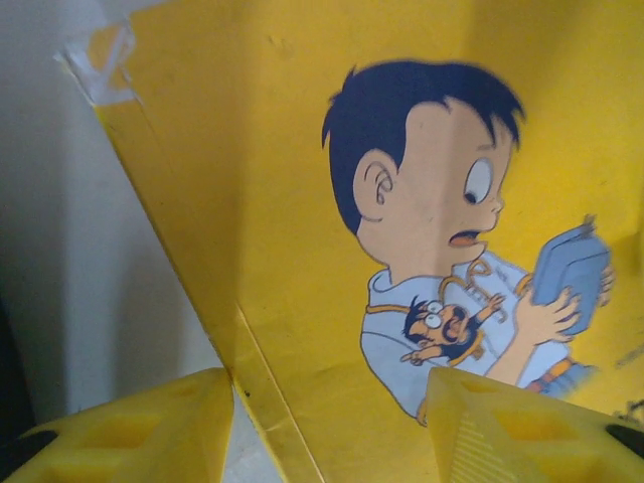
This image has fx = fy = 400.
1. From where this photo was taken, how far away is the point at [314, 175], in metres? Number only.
0.090
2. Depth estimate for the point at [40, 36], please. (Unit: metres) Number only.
0.088
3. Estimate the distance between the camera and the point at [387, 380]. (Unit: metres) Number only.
0.101
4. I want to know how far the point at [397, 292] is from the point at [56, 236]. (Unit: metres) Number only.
0.083
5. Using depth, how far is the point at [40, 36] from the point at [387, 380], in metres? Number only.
0.115
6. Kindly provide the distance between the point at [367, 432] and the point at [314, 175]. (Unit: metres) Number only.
0.068
